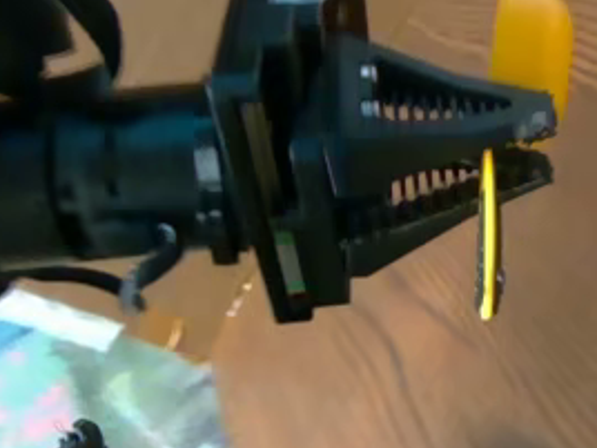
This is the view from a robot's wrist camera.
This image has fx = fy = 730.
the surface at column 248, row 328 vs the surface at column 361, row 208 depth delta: 0.58 m
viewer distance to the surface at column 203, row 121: 0.22 m
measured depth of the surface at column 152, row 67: 0.79 m
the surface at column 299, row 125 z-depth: 0.21 m
